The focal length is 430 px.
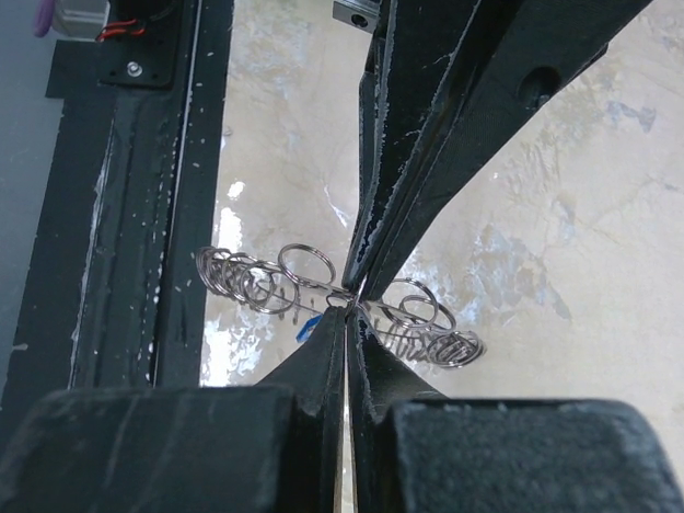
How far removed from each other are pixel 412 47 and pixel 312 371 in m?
0.07

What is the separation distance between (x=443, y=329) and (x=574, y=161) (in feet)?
0.76

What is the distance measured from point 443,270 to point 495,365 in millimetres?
98

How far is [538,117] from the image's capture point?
45.6 centimetres

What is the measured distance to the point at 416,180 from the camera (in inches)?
4.52

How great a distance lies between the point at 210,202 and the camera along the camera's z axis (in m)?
0.41

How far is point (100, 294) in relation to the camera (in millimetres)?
373

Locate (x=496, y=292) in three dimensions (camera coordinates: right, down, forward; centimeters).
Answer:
(14.5, 3.4, 40.2)

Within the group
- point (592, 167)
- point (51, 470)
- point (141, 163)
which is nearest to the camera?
point (51, 470)

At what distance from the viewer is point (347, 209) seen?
414 mm

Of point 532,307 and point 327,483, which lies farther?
point 532,307

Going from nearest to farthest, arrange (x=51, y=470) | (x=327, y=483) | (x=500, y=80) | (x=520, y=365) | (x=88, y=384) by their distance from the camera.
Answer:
(x=51, y=470) → (x=327, y=483) → (x=500, y=80) → (x=88, y=384) → (x=520, y=365)

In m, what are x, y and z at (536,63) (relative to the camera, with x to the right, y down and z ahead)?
(0.042, -0.041, 0.091)

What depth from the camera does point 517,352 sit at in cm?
38.8

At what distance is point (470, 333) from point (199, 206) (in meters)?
0.28

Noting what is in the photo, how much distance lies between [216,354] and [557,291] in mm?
321

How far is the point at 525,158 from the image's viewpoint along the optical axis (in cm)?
44.2

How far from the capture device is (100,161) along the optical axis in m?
0.40

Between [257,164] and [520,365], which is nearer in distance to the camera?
[520,365]

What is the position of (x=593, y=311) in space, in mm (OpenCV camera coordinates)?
(240, 53, 403)

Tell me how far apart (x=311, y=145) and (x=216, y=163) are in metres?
0.09

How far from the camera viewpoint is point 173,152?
41.7 centimetres

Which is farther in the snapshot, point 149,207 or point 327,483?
point 149,207
